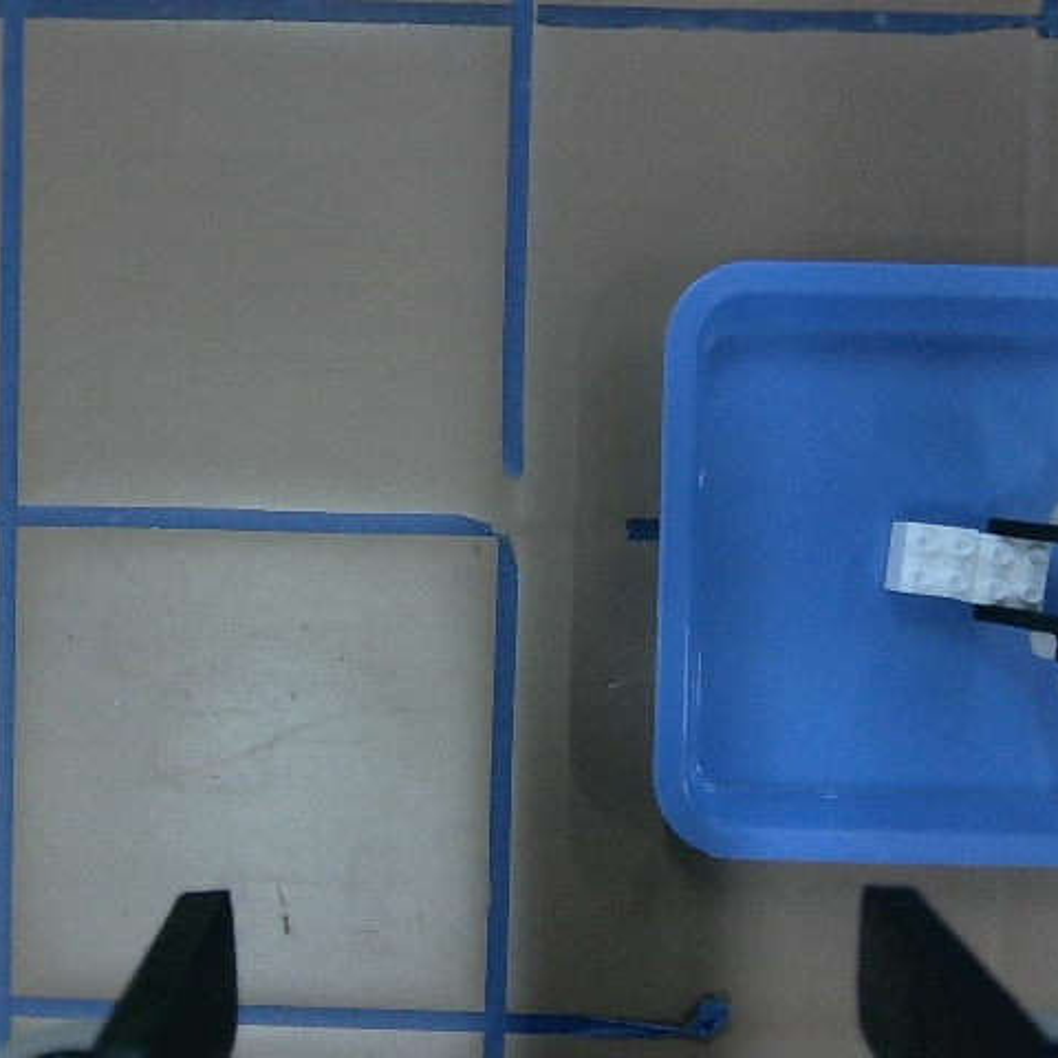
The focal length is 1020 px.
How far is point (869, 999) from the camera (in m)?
0.141
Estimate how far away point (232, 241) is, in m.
0.487
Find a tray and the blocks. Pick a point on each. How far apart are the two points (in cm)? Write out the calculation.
Tray: pixel (686, 660), depth: about 45.4 cm
Blocks: pixel (968, 565), depth: about 46.0 cm
Offset across the image: about 13.5 cm
Depth offset = 46.0 - 45.4 = 0.6 cm
Distance = sqrt(offset across the image^2 + depth offset^2) = sqrt(13.5^2 + 0.6^2) = 13.5 cm
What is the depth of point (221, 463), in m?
0.490
